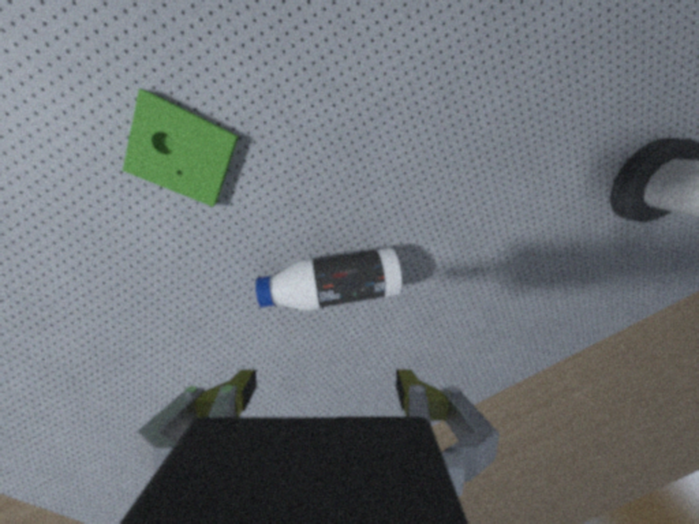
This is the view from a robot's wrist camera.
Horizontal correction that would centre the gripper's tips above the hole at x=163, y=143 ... 148 millimetres
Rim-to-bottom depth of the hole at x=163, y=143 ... 7 millimetres
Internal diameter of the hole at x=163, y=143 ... 16 millimetres
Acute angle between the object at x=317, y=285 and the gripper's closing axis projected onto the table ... 5°
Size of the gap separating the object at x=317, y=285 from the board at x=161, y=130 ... 73 millimetres
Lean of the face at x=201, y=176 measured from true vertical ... 90°
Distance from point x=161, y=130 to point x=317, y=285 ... 170 millimetres
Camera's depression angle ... 62°
